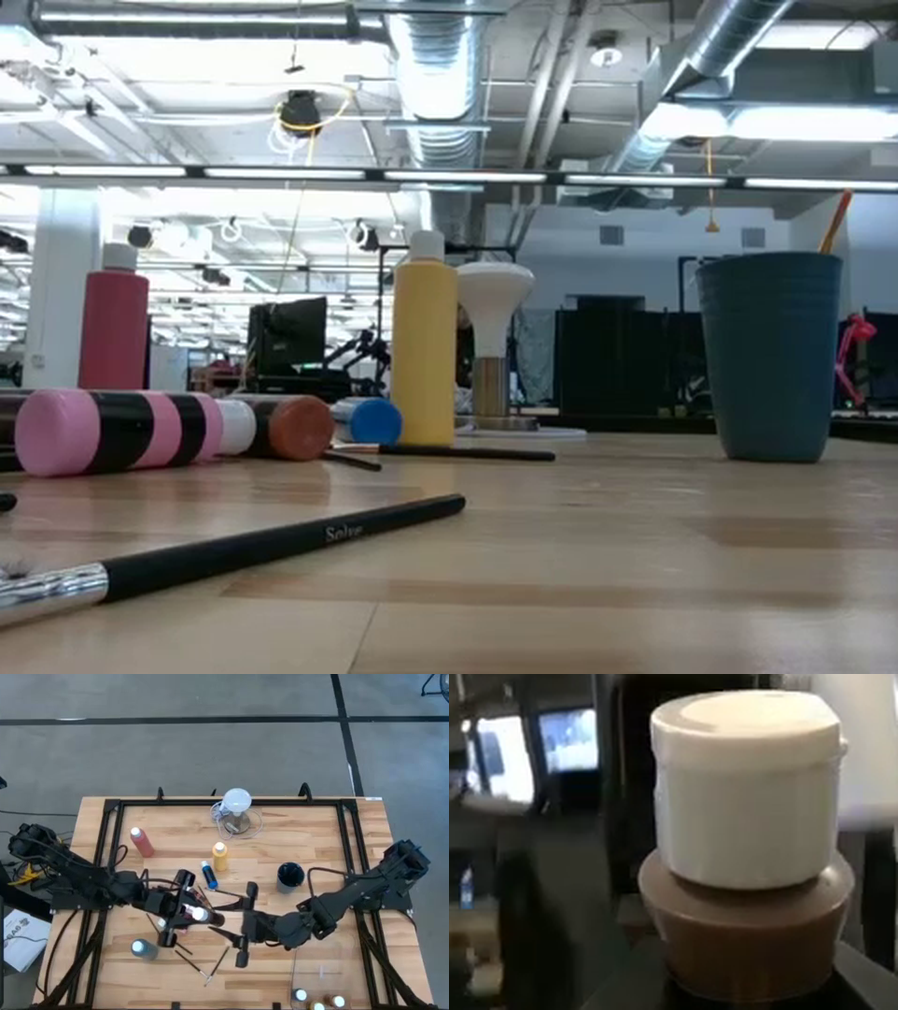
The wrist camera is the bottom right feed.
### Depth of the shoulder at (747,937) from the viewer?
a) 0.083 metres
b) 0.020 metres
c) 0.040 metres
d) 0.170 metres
a)

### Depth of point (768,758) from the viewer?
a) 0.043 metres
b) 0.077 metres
b)

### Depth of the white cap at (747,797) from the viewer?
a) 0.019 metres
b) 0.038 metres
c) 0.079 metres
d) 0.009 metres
c)

